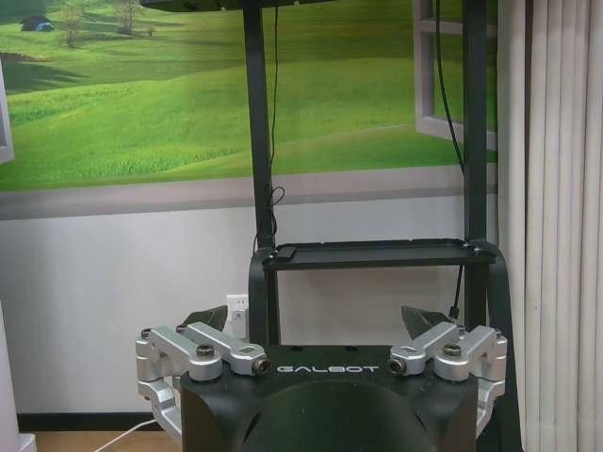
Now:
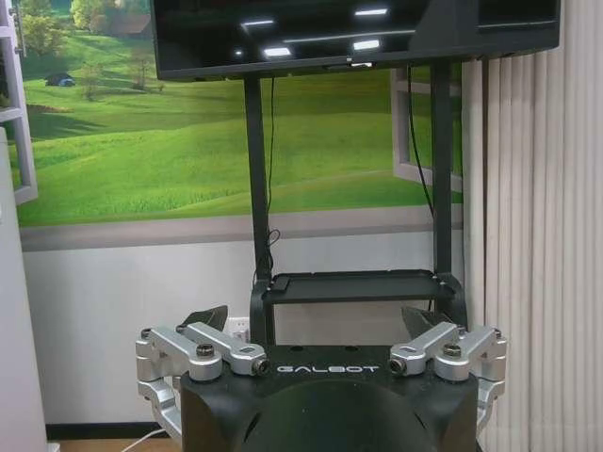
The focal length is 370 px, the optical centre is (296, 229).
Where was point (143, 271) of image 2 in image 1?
[131, 242]
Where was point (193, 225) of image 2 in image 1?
[187, 189]
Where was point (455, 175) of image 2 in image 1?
[489, 130]
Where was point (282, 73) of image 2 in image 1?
[287, 3]
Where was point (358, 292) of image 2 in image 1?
[377, 257]
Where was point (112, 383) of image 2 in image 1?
[97, 369]
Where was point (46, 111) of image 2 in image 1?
[22, 60]
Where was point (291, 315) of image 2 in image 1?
[298, 293]
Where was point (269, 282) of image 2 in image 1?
[273, 250]
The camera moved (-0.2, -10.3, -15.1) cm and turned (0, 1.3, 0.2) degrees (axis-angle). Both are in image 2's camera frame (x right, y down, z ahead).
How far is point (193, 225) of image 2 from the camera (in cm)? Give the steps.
Match in image 1: (187, 189)
Lens distortion: small
Corrected for the turn = (187, 189) rotated by (0, -1.3, -0.2) degrees = (178, 189)
Disparity in y = 189 - 225 = -36 px
Pixels from centre = 189 - 229 = -40 px
Depth = (focal length · move down - pixels from centre · move ahead) / disparity = (370 · (-10.3) - (-40) · (-15.1)) / (-36) = (-3811 - 604) / (-36) = -4415 / (-36) = 122.6 cm
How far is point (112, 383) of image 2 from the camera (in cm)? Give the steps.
Match in image 1: (97, 369)
Lens distortion: small
Corrected for the turn = (97, 369) rotated by (0, -1.3, -0.2) degrees = (87, 371)
Disparity in x = 87 - 112 = -25 px
Pixels from centre = 87 - 296 = -209 px
Depth = (focal length · move right - pixels from centre · move ahead) / disparity = (370 · (-0.2) - (-209) · (-15.1)) / (-25) = (-74 - 3155.9) / (-25) = -3229.9 / (-25) = 129.2 cm
